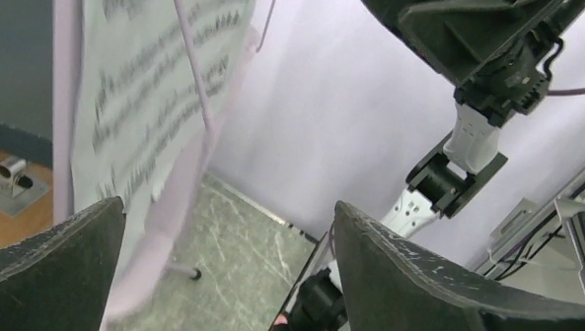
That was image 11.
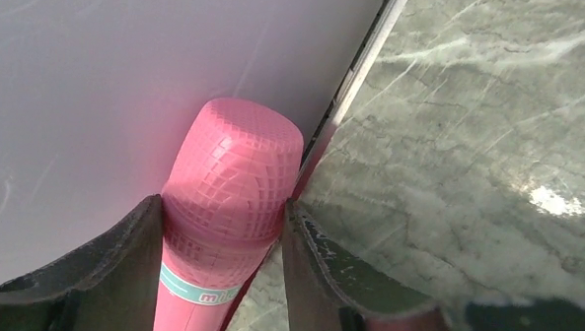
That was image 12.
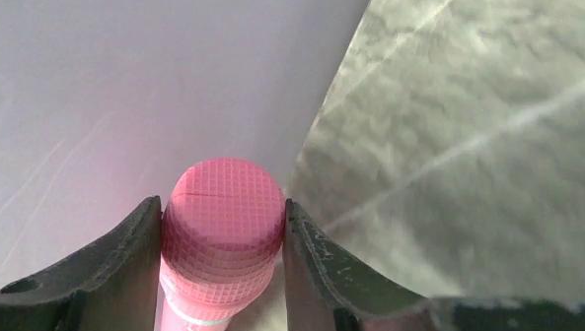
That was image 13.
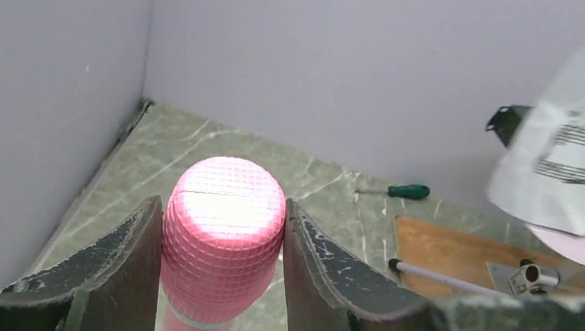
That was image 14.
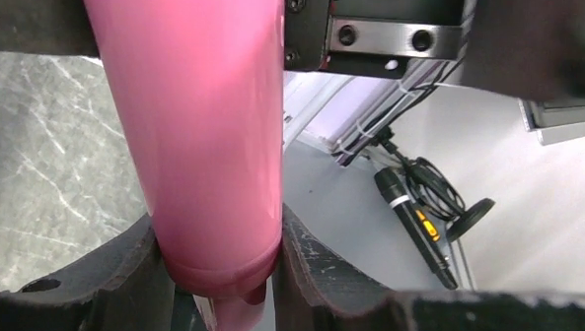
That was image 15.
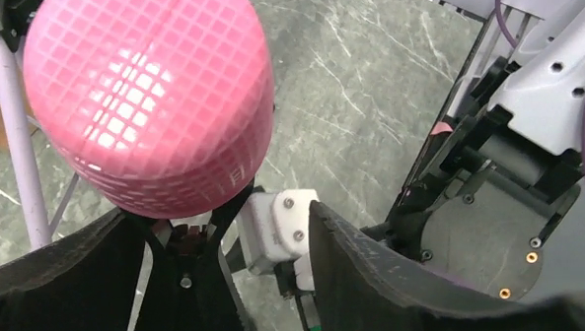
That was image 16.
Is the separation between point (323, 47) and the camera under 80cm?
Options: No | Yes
Yes
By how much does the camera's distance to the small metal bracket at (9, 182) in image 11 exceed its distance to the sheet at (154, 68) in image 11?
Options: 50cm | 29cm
50cm
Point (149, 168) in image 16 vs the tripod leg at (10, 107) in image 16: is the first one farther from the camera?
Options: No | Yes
No
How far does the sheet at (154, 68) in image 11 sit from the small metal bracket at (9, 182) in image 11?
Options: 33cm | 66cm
66cm
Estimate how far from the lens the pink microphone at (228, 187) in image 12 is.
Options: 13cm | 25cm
13cm
